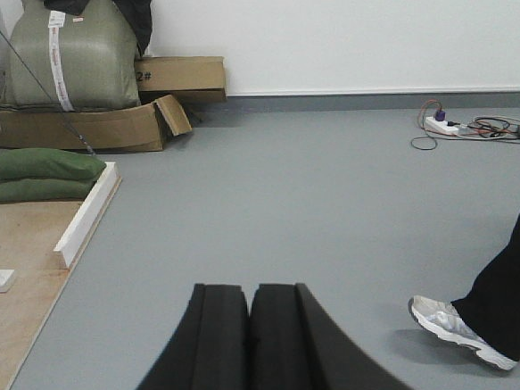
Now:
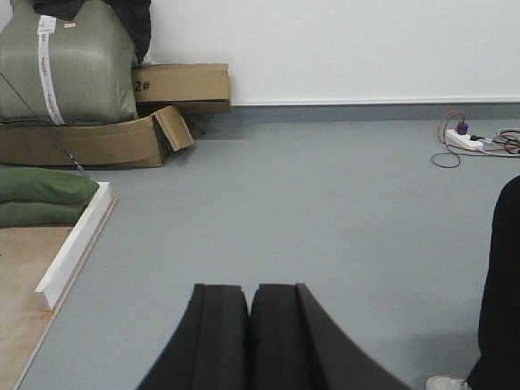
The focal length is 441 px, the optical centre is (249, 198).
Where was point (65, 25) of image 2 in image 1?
[73, 19]
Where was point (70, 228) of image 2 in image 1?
[80, 202]
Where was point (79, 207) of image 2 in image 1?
[89, 183]
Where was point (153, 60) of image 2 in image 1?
[154, 53]
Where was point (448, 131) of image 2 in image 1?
[427, 118]
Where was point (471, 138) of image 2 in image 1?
[448, 124]
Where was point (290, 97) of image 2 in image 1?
[281, 88]
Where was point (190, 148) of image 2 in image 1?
[188, 134]
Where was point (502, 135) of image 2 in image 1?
[477, 121]
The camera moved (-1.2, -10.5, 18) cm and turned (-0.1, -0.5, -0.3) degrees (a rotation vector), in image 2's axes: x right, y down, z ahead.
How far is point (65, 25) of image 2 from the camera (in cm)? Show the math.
In image 1: (73, 19)
Lens distortion: small
Corrected for the turn = (73, 19) rotated by (0.1, 0.5, 0.3) degrees = (78, 18)
Shift in x = 78 - 65 = 13 px
Pixels from centre = 78 - 249 = -171 px
Depth = (focal length · move right - pixels from centre · move ahead) / shift = (441 · (-1.2) - (-171) · 18) / 13 = (-529.2 - (-3078)) / 13 = 2548.8 / 13 = 196.1 cm
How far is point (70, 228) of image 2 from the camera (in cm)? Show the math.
In image 1: (80, 202)
Lens distortion: small
Corrected for the turn = (80, 202) rotated by (0.1, 0.5, 0.3) degrees = (84, 200)
Shift in y = 200 - 228 = -28 px
Pixels from centre = 200 - 198 = 2 px
Depth = (focal length · move down - pixels from centre · move ahead) / shift = (441 · (-10.5) - 2 · 18) / (-28) = (-4630.5 - 36) / (-28) = -4666.5 / (-28) = 166.7 cm
